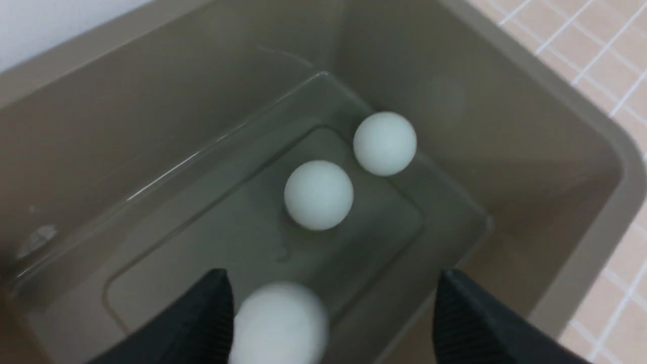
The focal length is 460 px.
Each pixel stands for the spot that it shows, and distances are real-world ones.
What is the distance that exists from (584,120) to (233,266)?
20.6cm

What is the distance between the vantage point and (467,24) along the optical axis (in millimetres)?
264

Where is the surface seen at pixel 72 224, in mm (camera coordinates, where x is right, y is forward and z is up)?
(-137, 249, -20)

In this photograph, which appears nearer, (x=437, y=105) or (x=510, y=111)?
(x=510, y=111)

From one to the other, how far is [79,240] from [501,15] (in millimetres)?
395

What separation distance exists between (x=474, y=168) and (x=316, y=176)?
111mm

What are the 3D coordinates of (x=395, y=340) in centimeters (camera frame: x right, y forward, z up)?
(3.9, 25.8, -8.6)

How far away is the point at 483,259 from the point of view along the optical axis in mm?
281

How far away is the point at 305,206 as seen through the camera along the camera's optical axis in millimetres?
258

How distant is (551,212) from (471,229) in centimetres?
5.8

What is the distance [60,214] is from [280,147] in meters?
0.134

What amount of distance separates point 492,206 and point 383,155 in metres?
0.084

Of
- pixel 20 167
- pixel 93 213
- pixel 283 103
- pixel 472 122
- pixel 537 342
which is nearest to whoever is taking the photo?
pixel 537 342

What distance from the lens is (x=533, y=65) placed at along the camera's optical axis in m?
0.253

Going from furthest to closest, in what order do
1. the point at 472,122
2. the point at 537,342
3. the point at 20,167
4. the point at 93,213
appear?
the point at 472,122 → the point at 93,213 → the point at 20,167 → the point at 537,342

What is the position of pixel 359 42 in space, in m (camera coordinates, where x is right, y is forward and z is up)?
(0.023, 0.313, 0.100)

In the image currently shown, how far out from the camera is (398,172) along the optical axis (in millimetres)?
289

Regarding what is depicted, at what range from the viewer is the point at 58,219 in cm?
24.0

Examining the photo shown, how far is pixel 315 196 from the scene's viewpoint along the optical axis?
257 mm

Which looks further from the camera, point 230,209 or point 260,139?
point 260,139

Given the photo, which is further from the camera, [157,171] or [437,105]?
[437,105]

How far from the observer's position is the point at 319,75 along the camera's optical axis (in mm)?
333

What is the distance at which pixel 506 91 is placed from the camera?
263mm
